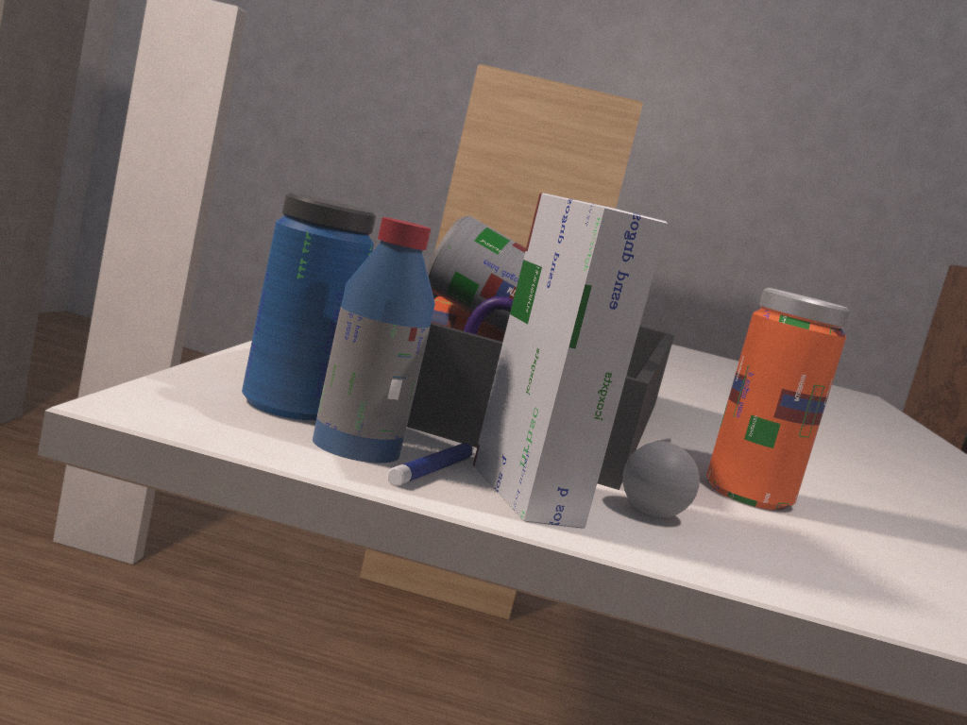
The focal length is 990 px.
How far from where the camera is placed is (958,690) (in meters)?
0.509

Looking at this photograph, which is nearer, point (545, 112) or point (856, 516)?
point (856, 516)

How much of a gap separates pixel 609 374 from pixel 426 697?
135.7cm

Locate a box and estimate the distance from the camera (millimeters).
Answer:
(566,357), 538 millimeters

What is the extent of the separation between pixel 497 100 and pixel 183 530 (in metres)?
1.163

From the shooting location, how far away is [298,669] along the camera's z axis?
5.735 ft

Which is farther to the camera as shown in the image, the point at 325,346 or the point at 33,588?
the point at 33,588

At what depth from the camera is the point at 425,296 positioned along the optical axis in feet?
1.933

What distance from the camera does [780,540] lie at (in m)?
0.642

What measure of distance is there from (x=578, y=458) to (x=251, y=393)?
0.226 meters

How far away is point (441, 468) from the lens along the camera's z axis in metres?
0.611

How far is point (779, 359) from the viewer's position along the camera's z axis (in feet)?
2.272

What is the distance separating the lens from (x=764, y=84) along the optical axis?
3.286m

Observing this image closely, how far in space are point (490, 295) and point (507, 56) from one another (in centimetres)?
286.9

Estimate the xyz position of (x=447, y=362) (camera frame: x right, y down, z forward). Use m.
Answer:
(-0.025, 0.000, 0.687)

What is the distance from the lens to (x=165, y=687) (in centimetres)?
159.5

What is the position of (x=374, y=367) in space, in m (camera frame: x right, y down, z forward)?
(-0.064, 0.003, 0.582)

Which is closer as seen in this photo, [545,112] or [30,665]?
[30,665]
